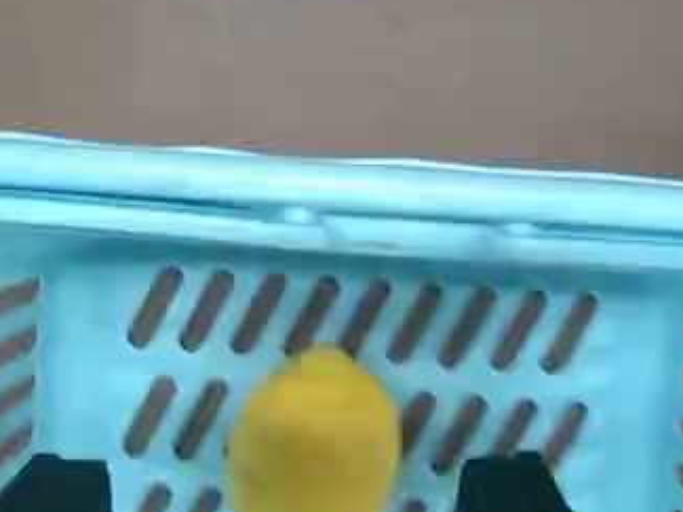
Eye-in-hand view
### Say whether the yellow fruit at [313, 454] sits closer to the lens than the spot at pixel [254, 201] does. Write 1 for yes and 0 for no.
0

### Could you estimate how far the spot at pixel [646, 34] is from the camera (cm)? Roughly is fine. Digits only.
33

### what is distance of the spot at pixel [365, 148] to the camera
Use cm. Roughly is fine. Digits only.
34

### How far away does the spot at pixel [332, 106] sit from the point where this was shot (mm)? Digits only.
336

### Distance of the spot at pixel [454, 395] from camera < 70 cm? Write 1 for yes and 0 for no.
1

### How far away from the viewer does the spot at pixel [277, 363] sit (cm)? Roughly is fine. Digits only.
35

